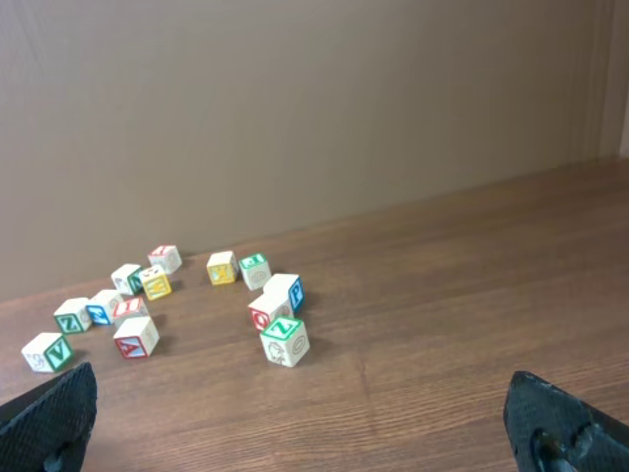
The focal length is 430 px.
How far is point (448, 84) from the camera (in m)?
0.581
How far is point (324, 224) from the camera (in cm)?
64.3
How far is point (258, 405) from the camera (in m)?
0.347
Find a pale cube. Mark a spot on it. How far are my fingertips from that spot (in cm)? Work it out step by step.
Where the fingertips would meet: pixel (300, 390), depth ≈ 9.5 cm
Pale cube: pixel (286, 345), depth ≈ 37.1 cm
Forward = object depth - fingertip depth = 37.1 - 9.5 = 27.6 cm
Right of the fingertips ≈ -1.3 cm
Down from the fingertips ≈ 6.2 cm
Total distance = sqrt(forward^2 + right^2 + down^2) = sqrt(27.6^2 + (-1.3)^2 + 6.2^2) = 28.3 cm
